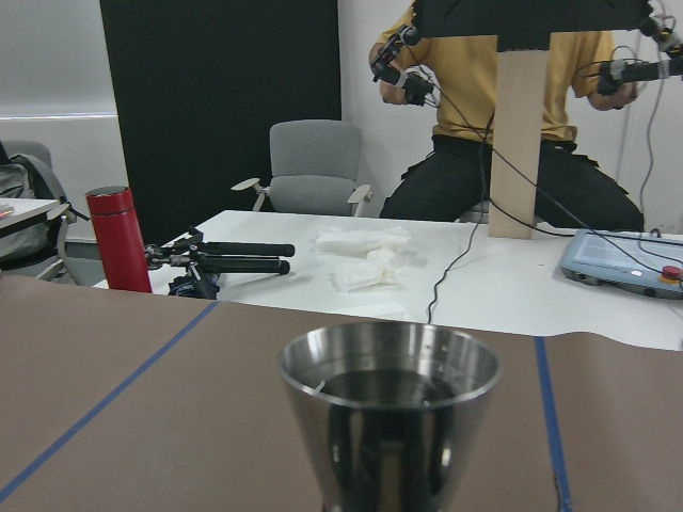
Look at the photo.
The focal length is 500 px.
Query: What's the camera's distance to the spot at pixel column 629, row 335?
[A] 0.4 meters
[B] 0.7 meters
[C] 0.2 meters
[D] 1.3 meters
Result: B
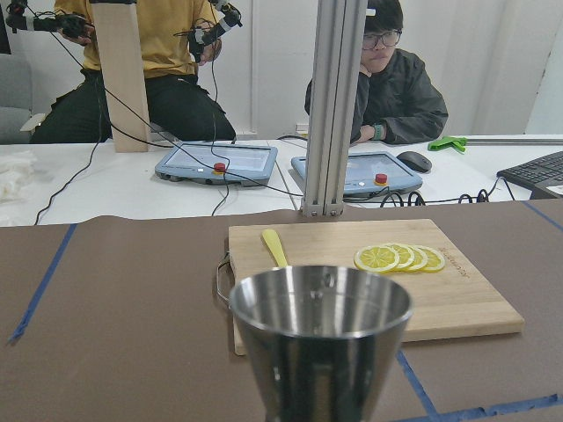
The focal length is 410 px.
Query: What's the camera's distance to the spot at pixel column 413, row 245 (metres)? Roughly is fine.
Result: 0.6 meters
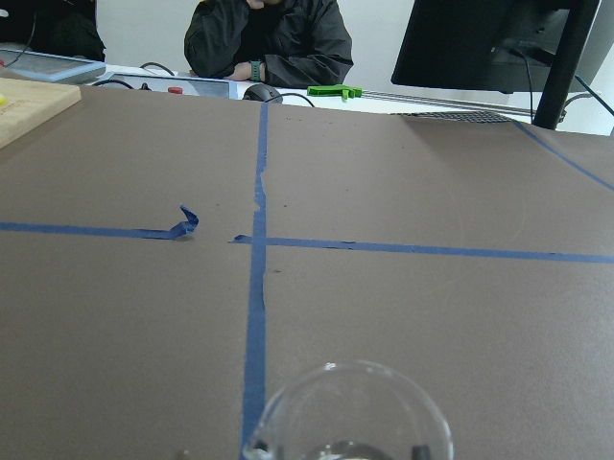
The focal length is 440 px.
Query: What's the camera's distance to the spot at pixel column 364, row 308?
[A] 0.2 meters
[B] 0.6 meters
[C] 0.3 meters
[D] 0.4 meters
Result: C
